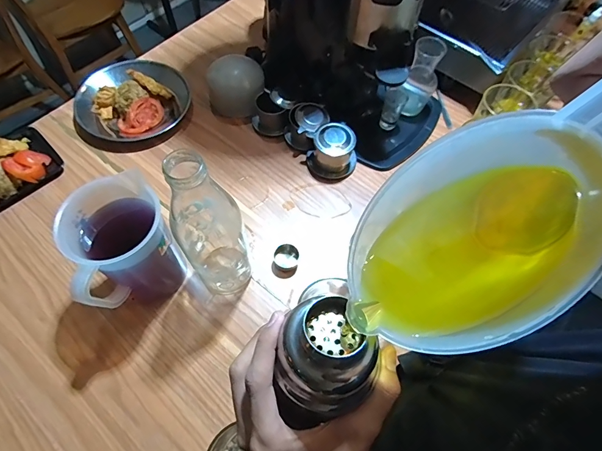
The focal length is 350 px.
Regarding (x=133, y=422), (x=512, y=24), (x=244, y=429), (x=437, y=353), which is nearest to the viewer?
(x=437, y=353)

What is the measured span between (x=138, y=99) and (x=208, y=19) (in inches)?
12.90

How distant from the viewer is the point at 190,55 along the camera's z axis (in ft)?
2.678

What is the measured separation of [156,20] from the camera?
2485 mm

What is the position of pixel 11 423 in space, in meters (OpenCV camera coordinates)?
(-0.382, 0.263, 0.454)

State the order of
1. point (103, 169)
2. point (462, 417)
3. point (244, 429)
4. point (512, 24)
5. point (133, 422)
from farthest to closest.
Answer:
point (512, 24) > point (103, 169) > point (133, 422) > point (462, 417) > point (244, 429)

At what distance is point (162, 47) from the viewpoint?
839mm

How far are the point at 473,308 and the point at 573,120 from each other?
0.186m

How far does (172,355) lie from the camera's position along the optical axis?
0.501m

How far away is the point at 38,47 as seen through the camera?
1942 millimetres

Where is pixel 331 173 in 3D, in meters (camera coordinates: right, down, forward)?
(0.057, -0.096, 0.672)

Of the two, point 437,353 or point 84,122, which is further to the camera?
point 84,122

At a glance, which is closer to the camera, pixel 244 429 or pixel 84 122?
pixel 244 429

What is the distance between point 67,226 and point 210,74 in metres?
0.419

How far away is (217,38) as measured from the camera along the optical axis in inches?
33.52

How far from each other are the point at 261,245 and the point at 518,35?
27.36 inches

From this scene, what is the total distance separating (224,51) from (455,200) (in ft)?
2.335

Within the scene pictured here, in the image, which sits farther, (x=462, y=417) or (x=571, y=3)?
(x=571, y=3)

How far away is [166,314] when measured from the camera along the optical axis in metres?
0.532

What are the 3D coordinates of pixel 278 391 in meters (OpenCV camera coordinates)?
(-0.016, 0.116, 0.239)

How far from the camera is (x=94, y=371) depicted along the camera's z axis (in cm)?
48.6

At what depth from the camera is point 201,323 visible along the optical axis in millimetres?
525

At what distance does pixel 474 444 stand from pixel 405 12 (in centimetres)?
56.3
